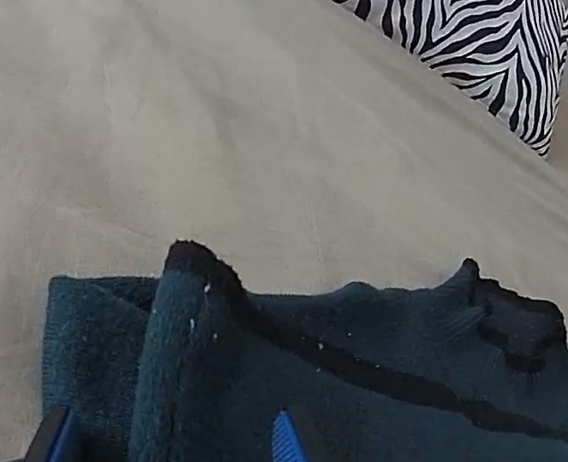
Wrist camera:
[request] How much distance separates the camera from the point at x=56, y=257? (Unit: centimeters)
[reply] I'd say 15.8 centimeters.
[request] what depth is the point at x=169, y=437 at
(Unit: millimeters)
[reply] Somewhere near 128 millimeters.
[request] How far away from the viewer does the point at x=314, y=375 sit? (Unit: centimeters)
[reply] 18.4 centimeters, roughly.
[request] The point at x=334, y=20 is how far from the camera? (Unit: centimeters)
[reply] I'd estimate 50.0 centimeters.
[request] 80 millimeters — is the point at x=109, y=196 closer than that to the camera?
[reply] No
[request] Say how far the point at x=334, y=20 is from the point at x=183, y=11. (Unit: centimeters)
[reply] ~22.6 centimeters
